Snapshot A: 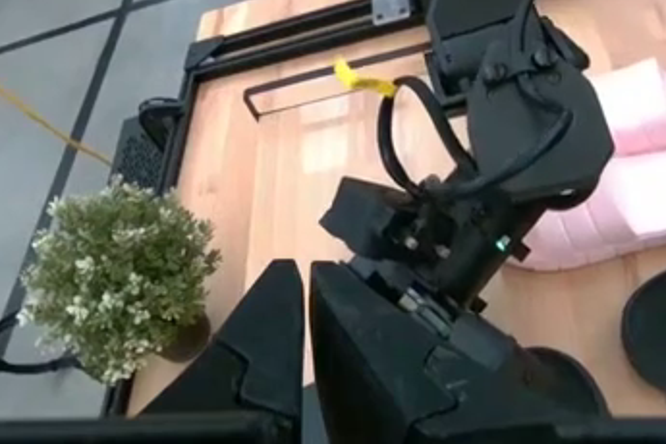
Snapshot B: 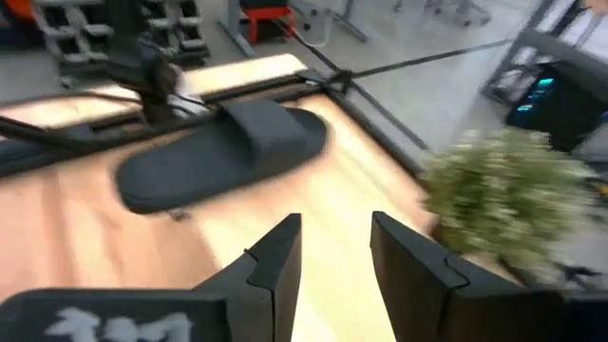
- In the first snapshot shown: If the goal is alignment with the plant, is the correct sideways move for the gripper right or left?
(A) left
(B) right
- (A)
